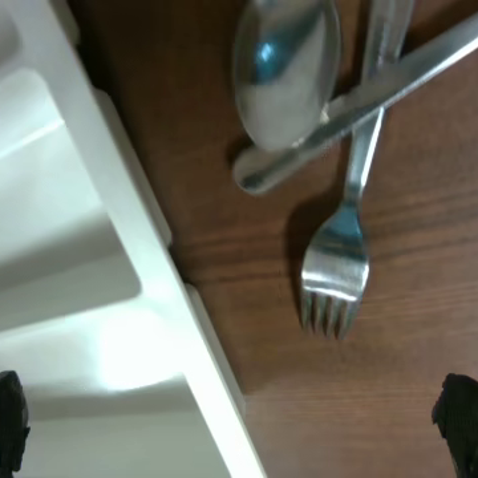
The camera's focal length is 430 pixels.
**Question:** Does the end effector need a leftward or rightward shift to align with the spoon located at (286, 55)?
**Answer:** right

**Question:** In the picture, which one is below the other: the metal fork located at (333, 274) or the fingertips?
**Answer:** the fingertips

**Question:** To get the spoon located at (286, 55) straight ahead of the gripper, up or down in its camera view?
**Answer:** up

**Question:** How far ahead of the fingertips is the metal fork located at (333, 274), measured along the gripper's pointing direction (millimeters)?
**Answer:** 92

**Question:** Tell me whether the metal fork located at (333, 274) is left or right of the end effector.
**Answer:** right

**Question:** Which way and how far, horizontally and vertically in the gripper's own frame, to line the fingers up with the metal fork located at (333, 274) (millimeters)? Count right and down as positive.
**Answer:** 44, 21

